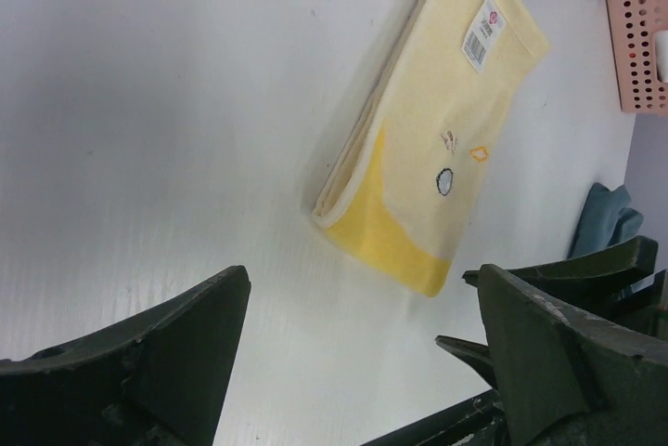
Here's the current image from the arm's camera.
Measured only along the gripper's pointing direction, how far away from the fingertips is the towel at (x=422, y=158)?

That'd be 4.9 inches.

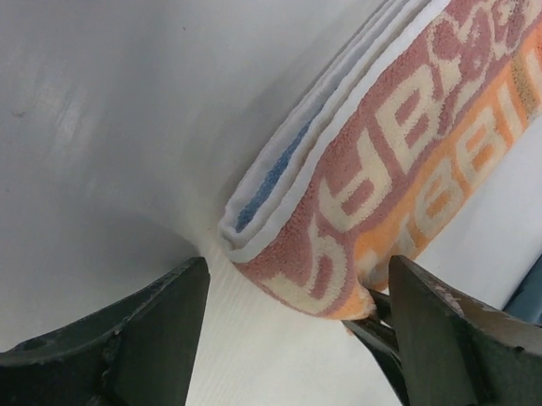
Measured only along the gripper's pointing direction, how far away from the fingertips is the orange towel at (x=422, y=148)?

That'd be 2.5 inches.

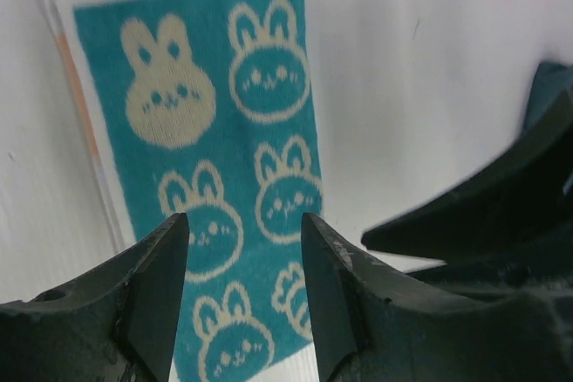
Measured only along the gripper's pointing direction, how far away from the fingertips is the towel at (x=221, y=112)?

That'd be 3.3 inches.

